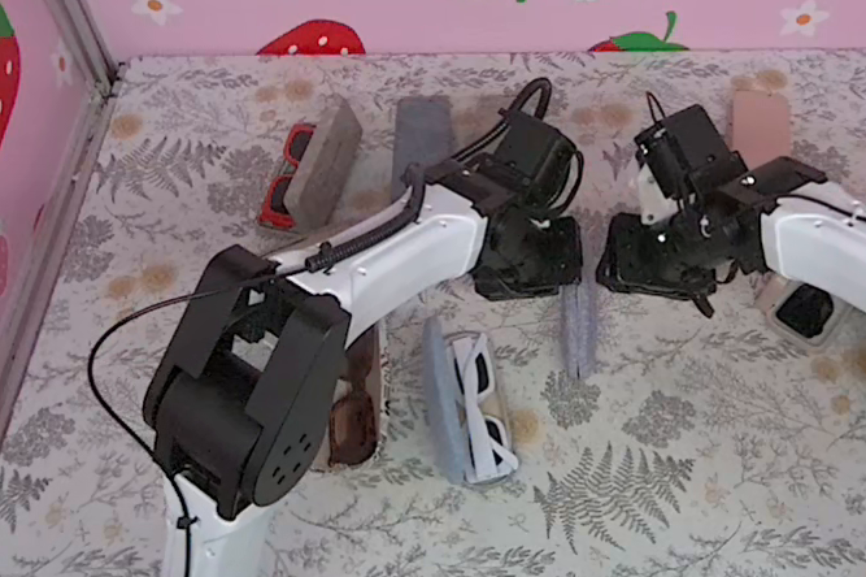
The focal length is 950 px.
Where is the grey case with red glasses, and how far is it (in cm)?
(318, 165), 104.4 cm
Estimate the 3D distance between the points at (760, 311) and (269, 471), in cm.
62.1
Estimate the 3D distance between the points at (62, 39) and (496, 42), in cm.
54.8
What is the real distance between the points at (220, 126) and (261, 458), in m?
0.718
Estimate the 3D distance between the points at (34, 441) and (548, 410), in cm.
50.1
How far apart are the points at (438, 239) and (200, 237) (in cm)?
51.4
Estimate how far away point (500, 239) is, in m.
0.722
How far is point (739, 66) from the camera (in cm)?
125.1
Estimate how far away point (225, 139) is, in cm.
115.8
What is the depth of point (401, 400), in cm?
94.4
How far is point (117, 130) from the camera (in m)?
1.177
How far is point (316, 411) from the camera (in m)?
0.549
